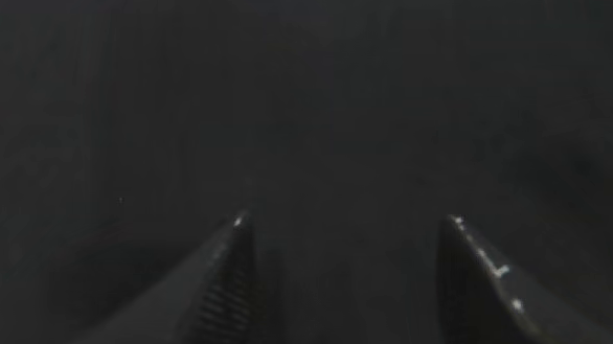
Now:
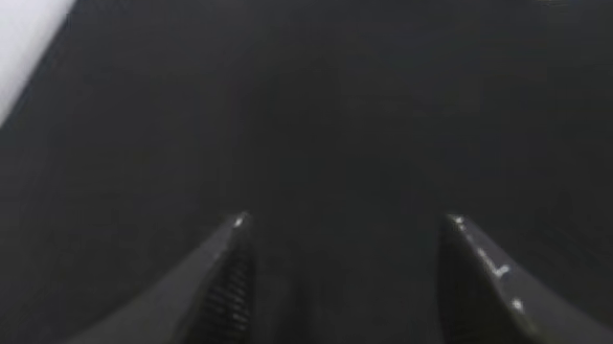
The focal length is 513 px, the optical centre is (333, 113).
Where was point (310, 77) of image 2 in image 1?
[196, 28]
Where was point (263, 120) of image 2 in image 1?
[154, 81]
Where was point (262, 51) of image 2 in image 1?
[139, 7]
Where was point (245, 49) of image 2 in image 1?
[120, 7]
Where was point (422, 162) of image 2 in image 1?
[321, 96]
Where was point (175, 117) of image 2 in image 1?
[57, 94]
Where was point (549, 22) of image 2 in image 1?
out of view
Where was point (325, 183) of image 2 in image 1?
[231, 134]
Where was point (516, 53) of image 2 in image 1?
out of view
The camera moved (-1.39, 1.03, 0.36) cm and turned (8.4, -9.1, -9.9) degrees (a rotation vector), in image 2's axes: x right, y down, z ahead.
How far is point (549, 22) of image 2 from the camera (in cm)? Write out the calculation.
Match in image 1: out of view, so can't triangulate
Depth ≈ 44.6 cm
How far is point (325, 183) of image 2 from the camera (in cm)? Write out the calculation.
Match in image 1: (231, 134)
Lens distortion: small
Without the rotation = (231, 134) rotated by (-8.4, 9.1, 9.9) degrees = (304, 198)
Shift in x = 304 − 325 = -21 px
Pixels from centre = 304 − 333 = -29 px
Depth = (focal length × move right − pixels from centre × move ahead) ÷ shift = (513 × (-1.39) − (-29) × 0.36) ÷ (-21) = (-713.07 − (-10.44)) ÷ (-21) = -702.63 ÷ (-21) = 33.5 cm
